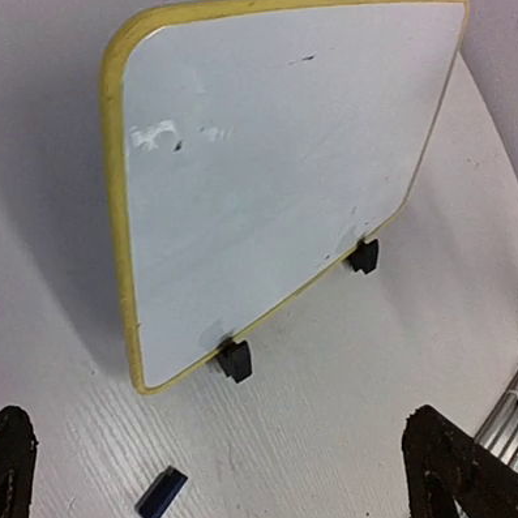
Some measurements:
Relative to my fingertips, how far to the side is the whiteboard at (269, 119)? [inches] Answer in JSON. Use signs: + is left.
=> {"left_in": -0.7}
